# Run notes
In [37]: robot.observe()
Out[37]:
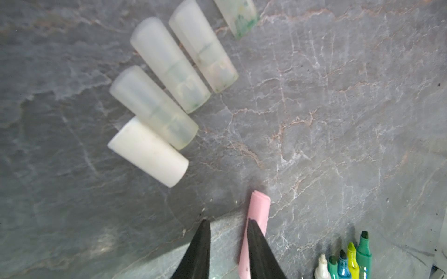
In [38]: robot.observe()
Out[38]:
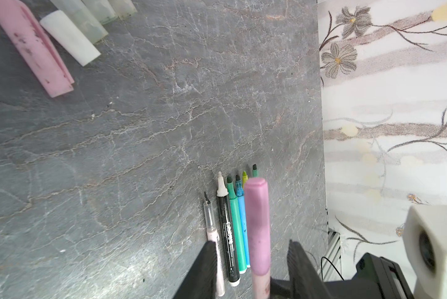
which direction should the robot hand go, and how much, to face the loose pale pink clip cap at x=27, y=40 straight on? left by 134 mm, then up by 77 mm
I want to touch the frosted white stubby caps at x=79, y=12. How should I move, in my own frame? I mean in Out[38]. left by 119 mm, then up by 92 mm, then forward by 103 mm
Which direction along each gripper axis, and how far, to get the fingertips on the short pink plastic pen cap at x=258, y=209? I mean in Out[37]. right by 21 mm, then up by 0 mm, then forward by 12 mm
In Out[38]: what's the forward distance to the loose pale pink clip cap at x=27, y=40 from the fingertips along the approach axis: around 74 mm
